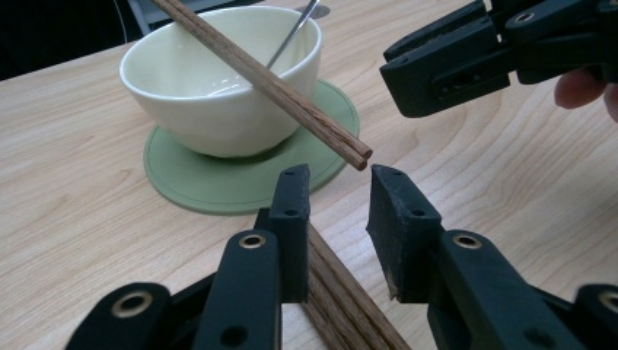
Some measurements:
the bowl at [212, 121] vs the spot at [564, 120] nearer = bowl at [212, 121]
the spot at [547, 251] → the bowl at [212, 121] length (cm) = 18
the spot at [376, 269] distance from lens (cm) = 16
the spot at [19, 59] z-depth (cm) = 147
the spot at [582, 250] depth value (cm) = 16
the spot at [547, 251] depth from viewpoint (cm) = 16
